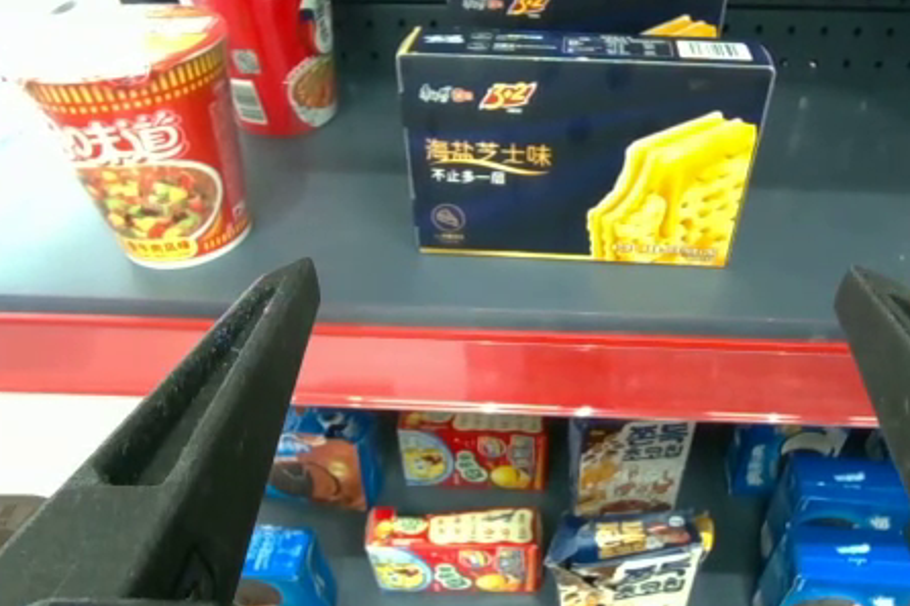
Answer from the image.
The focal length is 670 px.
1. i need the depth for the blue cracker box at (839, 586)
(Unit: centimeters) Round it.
Depth: 47 cm.
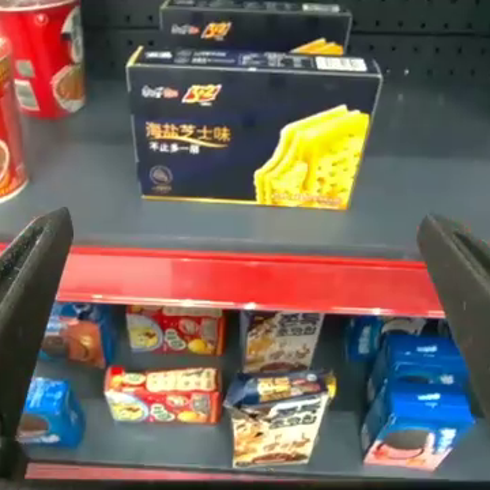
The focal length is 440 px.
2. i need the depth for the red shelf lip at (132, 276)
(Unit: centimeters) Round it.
Depth: 28 cm.
